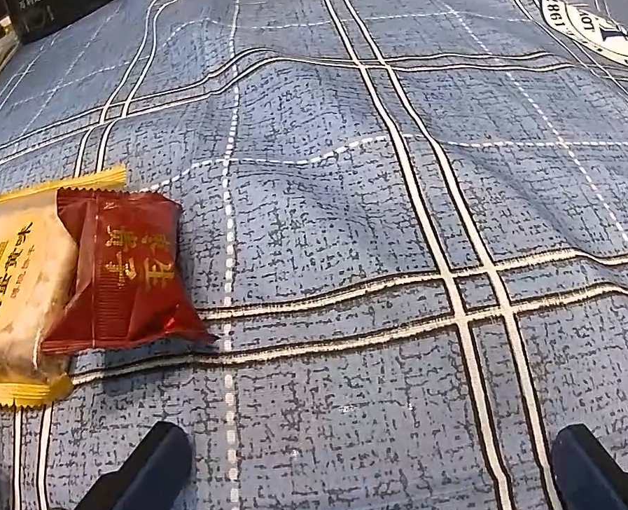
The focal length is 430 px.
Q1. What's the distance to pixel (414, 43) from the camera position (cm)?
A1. Around 24.1 cm

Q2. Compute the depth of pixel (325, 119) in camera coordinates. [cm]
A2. Around 19.0 cm

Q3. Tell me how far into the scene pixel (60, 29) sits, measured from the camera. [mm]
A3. Around 391 mm

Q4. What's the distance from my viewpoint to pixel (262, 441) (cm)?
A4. Around 11.0 cm

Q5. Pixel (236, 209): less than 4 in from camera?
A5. No

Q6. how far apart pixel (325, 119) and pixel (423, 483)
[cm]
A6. Around 15.3 cm

